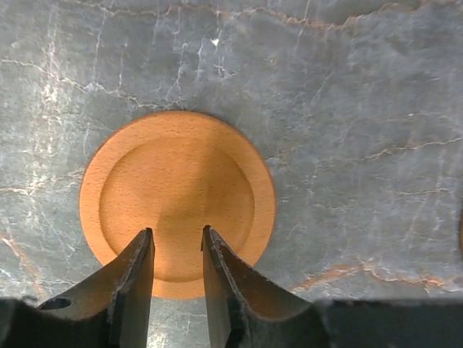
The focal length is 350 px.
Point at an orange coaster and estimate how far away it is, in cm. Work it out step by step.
Pixel: (177, 177)
Edges: (94, 253), (257, 153)
Apparent size = √((257 − 94)² + (253 − 153)²) = 191 px
Physical size ≈ 8.9 cm
Distance = focal length × physical size / apparent size = 350 × 8.9 / 191 = 16.3 cm
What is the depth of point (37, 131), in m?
0.157
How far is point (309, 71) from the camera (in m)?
0.149
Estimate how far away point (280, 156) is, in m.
0.160
